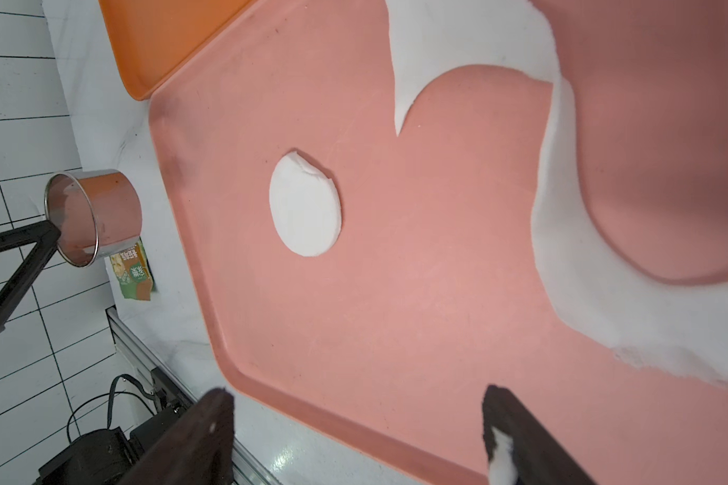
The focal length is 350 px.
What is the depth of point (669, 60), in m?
0.11
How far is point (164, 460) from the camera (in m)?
0.07
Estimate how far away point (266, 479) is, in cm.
37.4
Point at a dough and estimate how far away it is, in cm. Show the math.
Pixel: (303, 191)
Edges: (293, 151), (315, 255)
Size in pixels = √((315 − 293)² + (255 − 151)²) = 106 px
Physical size ≈ 6.6 cm
Depth = focal length × physical size ÷ size in pixels = 350 × 6.6 ÷ 106 = 21.8 cm
